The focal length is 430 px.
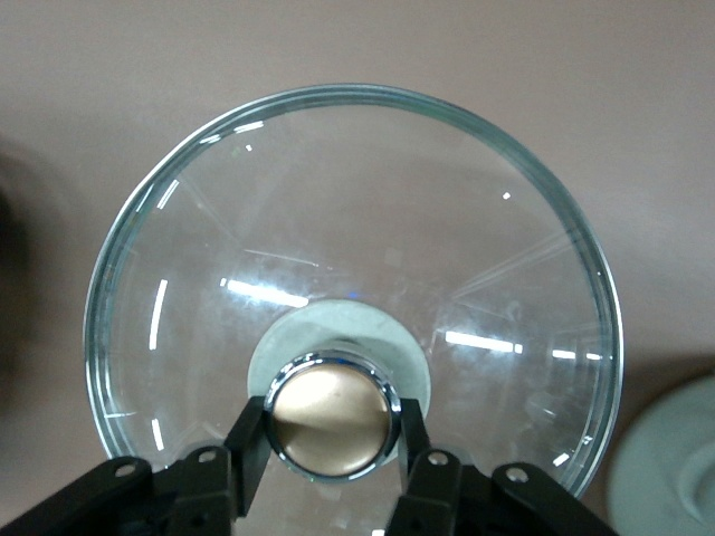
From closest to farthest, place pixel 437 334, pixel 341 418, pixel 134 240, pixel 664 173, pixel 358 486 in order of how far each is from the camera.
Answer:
pixel 341 418 < pixel 134 240 < pixel 437 334 < pixel 358 486 < pixel 664 173

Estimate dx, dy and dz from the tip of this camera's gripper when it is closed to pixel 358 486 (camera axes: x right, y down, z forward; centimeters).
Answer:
(0.8, 11.3, 18.9)

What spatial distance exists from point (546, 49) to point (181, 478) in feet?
1.333

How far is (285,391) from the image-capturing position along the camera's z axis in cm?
13.4

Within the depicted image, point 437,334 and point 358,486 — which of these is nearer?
point 437,334

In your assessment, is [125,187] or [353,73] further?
[125,187]

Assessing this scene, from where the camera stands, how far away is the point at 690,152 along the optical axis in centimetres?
37.1

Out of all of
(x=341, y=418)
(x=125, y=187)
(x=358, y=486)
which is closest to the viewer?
(x=341, y=418)

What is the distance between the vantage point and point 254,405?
0.500ft

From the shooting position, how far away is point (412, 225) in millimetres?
334

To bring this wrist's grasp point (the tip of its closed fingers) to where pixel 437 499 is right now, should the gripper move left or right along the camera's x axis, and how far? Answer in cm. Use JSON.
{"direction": "right", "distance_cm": 2.7}

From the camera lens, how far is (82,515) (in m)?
0.091

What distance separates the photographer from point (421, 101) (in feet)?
0.588

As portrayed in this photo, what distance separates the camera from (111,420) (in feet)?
0.644

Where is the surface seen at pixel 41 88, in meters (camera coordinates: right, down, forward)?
(-0.297, -0.171, 0.400)

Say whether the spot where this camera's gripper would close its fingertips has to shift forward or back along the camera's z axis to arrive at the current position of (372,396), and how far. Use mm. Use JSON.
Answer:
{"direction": "back", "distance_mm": 32}

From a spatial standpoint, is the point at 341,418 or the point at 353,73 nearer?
the point at 341,418

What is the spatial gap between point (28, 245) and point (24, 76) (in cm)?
15.9

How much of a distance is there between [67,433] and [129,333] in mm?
365

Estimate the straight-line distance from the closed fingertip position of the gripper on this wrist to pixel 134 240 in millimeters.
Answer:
120

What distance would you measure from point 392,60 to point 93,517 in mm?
378

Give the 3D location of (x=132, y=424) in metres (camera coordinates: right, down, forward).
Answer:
(-0.108, 0.072, 0.204)

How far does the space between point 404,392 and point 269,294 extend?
0.610 ft

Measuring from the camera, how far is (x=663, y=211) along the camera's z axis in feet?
1.251

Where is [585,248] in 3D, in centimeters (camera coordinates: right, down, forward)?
(9.7, -1.1, 18.7)

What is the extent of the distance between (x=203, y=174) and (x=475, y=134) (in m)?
0.144

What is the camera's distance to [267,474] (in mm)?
351
